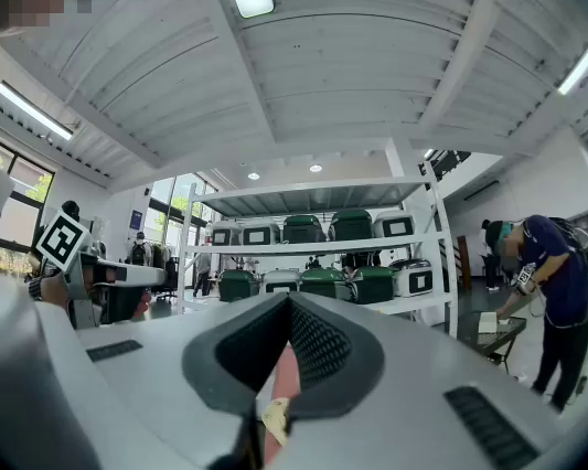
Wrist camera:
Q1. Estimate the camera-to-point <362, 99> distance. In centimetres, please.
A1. 126

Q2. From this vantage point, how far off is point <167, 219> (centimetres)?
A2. 479

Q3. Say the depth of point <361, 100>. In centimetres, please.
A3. 127

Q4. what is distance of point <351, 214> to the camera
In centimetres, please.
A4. 109

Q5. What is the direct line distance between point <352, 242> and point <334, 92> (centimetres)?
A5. 140

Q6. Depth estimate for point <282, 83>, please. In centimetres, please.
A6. 113

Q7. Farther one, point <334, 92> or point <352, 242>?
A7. point <334, 92>

